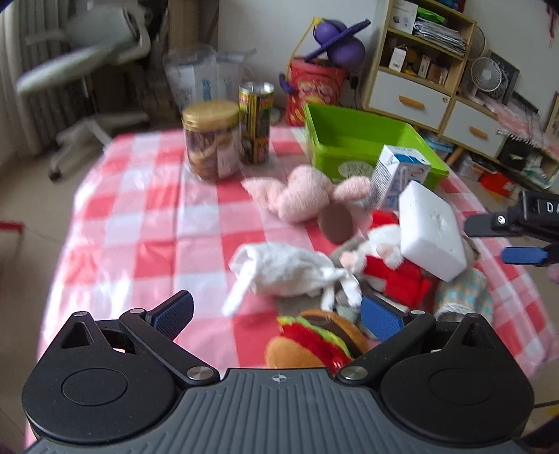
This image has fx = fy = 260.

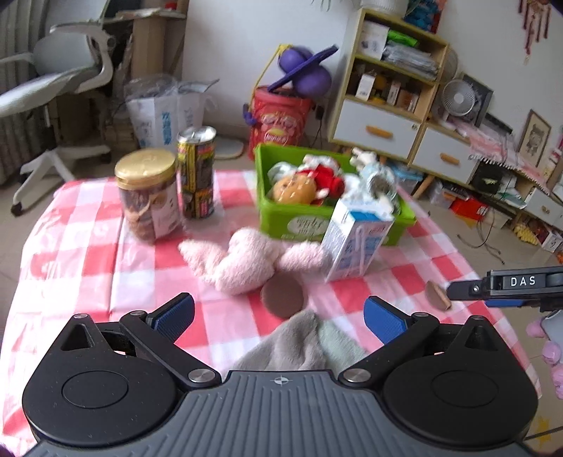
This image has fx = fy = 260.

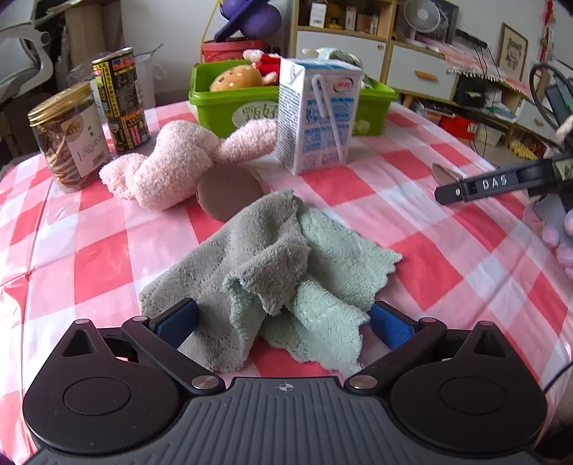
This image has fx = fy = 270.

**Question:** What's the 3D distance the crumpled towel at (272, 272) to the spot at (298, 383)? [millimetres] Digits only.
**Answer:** 78

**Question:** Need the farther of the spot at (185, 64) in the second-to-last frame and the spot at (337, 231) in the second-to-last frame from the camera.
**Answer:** spot at (185, 64) in the second-to-last frame

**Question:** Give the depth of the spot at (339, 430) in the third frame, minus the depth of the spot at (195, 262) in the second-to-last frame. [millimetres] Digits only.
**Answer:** -248

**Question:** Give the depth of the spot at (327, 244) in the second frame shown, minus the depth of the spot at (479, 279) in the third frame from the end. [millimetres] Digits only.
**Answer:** 94

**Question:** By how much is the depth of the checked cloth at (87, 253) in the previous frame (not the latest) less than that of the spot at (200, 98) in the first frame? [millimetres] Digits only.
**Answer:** 683

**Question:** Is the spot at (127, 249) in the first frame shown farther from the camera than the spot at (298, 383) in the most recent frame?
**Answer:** yes

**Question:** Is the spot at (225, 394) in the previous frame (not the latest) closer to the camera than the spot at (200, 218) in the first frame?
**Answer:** yes

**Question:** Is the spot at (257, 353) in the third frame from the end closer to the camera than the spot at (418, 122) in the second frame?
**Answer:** yes

